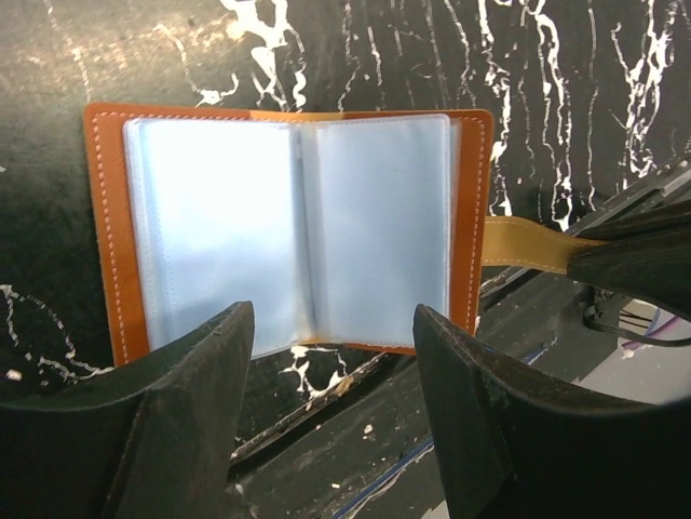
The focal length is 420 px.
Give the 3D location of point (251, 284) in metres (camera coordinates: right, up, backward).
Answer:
(-0.035, -0.009, -0.171)

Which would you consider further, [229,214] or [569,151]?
[569,151]

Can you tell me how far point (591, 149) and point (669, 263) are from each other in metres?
0.206

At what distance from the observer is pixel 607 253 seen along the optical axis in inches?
5.68

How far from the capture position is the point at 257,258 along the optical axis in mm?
170

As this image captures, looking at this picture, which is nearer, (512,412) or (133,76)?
(512,412)

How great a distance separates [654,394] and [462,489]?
0.515 m

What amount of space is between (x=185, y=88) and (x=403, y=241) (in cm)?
10.0

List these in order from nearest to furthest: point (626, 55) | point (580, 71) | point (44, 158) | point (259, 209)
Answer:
1. point (44, 158)
2. point (259, 209)
3. point (580, 71)
4. point (626, 55)

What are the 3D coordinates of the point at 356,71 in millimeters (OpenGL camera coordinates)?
(9, 86, -190)

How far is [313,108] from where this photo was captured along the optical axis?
183 millimetres

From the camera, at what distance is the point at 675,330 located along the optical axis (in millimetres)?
457

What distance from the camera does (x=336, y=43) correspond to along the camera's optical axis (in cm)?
18.2

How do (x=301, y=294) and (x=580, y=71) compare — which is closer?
(x=301, y=294)

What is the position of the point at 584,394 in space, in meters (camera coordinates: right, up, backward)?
(0.043, -0.023, -0.074)

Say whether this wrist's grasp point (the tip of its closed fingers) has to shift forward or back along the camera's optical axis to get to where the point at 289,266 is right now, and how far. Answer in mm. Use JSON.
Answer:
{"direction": "forward", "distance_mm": 29}

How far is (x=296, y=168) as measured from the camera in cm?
17.0

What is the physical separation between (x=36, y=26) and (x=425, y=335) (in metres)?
0.153

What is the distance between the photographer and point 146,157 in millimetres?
143

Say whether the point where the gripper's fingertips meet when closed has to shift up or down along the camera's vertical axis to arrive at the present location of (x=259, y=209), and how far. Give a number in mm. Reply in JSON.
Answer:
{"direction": "up", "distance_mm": 39}

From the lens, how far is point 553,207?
0.293 m

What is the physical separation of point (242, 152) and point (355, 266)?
0.063 metres

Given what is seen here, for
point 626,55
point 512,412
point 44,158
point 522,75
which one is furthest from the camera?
point 626,55

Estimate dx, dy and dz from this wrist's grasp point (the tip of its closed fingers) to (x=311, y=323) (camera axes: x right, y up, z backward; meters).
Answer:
(-0.010, -0.009, -0.041)

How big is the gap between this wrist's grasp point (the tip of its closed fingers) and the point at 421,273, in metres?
0.043

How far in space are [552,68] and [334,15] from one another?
6.28 inches

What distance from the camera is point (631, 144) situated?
1.090ft
